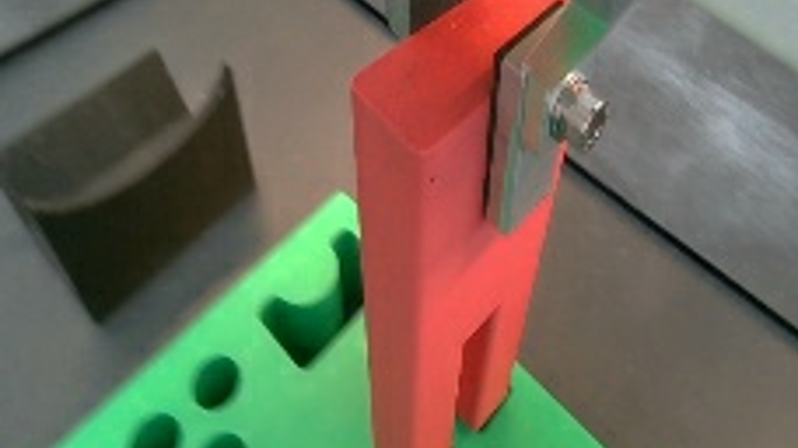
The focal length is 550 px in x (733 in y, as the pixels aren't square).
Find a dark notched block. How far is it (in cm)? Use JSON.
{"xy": [127, 155], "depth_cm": 38.4}
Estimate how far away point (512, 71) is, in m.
0.110
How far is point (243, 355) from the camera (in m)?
0.264
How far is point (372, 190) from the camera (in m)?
0.131
